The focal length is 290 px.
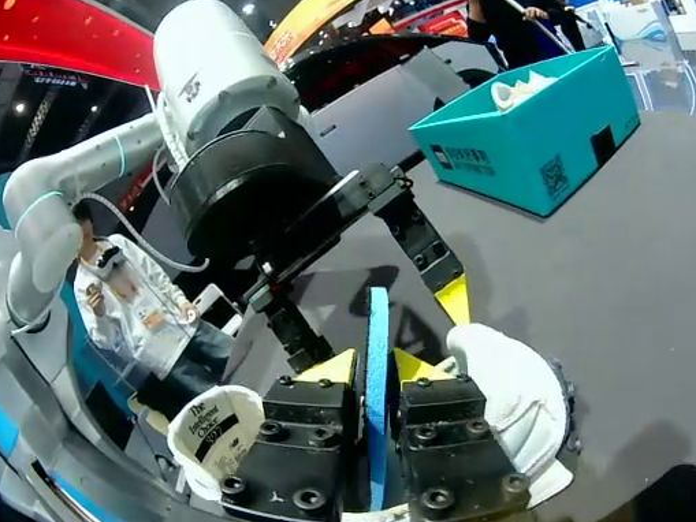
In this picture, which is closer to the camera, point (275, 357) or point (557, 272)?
point (557, 272)

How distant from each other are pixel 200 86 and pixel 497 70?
10.207ft

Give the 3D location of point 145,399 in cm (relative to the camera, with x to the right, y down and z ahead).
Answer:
(-134.6, 91.9, 140.1)

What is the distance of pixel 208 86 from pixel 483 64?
9.875 ft

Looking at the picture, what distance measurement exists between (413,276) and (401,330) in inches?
3.83

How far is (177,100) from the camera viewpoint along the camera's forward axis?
6.32 inches

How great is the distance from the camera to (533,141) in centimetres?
25.3

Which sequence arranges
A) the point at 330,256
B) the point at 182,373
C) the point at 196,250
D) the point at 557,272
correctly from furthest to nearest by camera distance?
the point at 182,373
the point at 330,256
the point at 557,272
the point at 196,250

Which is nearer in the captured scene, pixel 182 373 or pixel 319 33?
pixel 182 373

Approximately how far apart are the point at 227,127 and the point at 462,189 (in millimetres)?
466

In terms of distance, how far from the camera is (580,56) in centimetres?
26.9

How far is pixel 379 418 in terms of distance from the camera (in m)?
0.092

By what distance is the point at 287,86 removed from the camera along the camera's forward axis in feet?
0.583

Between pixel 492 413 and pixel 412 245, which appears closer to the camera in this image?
pixel 492 413

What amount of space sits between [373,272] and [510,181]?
0.868 ft

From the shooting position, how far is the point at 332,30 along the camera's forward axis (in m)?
3.983

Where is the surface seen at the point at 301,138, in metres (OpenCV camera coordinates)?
(-0.030, -0.075, 0.166)

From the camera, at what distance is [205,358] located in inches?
52.00

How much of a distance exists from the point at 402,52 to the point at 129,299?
2801mm

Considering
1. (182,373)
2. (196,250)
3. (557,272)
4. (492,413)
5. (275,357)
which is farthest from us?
(182,373)

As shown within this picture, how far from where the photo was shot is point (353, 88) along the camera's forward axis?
2349 millimetres

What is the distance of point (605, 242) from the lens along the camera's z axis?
0.663 feet

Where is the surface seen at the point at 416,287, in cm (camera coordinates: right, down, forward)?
(9.0, 3.6, 37.7)
